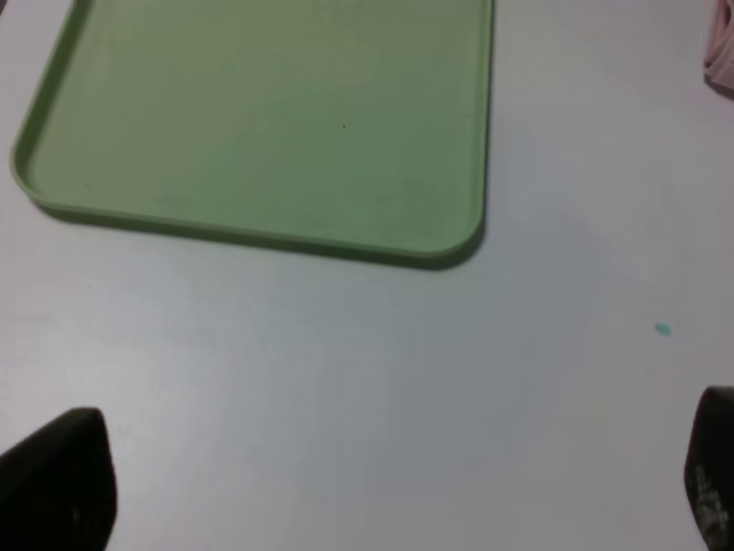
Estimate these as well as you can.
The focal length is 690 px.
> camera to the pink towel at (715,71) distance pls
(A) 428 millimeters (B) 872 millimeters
A
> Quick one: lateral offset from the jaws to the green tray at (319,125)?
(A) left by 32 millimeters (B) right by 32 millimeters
A
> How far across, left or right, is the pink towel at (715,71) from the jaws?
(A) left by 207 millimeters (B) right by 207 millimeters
B
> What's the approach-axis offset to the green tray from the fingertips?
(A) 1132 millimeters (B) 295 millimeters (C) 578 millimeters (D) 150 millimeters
B
